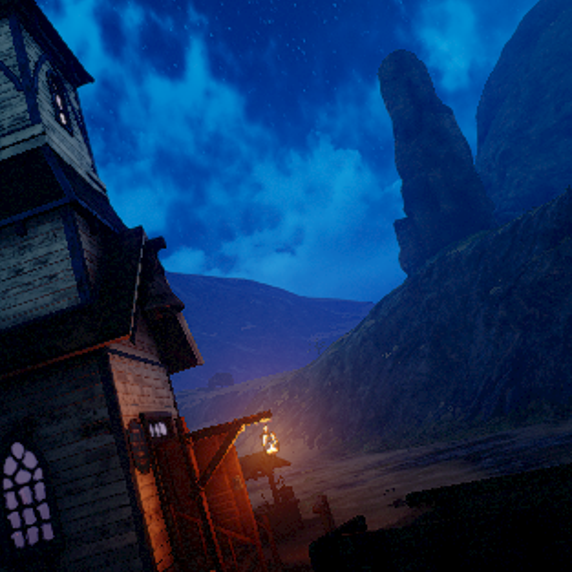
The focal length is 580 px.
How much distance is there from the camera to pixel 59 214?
36.4 feet

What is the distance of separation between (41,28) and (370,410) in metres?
39.2

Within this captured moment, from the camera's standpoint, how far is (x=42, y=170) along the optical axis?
37.5ft

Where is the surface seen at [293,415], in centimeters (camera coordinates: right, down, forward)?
(49, 1215, 5472)

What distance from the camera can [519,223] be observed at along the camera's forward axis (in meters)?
48.2

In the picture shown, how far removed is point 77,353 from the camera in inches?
382

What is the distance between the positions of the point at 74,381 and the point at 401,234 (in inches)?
2537

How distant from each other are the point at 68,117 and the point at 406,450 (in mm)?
24973

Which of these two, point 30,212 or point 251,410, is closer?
point 30,212

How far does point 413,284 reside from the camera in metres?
56.2

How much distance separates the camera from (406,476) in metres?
21.4

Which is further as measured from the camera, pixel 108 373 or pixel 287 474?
pixel 287 474

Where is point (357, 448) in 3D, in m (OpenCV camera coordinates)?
(4.98, 11.80, 42.84)

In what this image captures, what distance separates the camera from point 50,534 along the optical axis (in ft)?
44.6

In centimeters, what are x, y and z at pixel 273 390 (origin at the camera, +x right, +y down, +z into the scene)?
(-160, 1135, 6338)

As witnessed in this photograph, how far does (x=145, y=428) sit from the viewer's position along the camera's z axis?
11.2 meters

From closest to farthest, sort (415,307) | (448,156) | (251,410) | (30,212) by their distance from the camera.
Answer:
(30,212), (415,307), (251,410), (448,156)

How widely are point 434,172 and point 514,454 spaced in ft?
176

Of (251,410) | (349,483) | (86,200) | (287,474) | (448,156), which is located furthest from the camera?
(448,156)

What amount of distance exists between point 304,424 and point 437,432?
19001 mm

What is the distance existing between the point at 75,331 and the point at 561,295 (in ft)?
107

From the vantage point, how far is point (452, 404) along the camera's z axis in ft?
131

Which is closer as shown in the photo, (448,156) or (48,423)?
(48,423)
